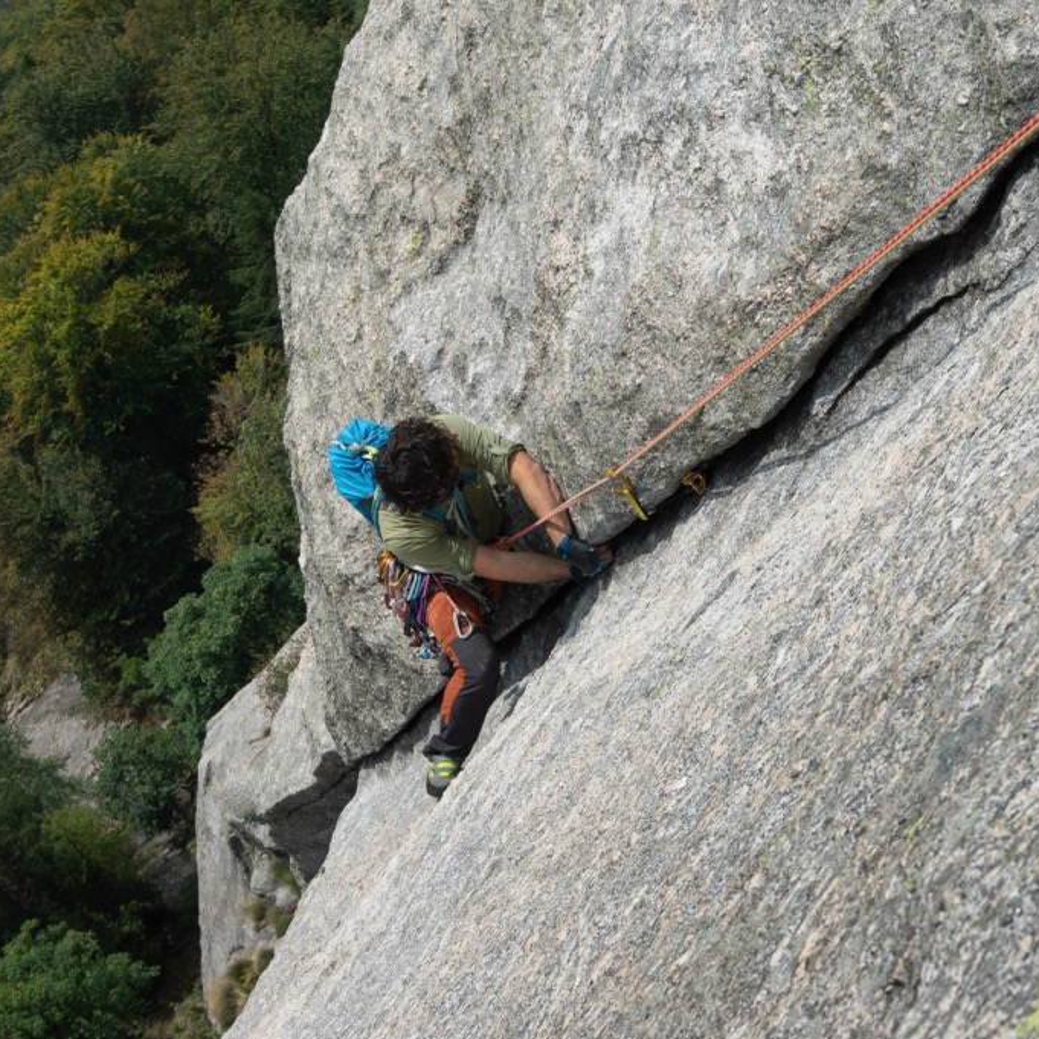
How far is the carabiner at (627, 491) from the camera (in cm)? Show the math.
Opposite edges: (613, 467), (642, 520)
Actual span ≈ 32.8 cm
Apparent span = sqrt((642 - 613)^2 + (520 - 467)^2) = 60 px
Focal length ≈ 1330 px
Depth = focal length * actual span / apparent span = 1330 * 32.8 / 60 = 727.1 cm
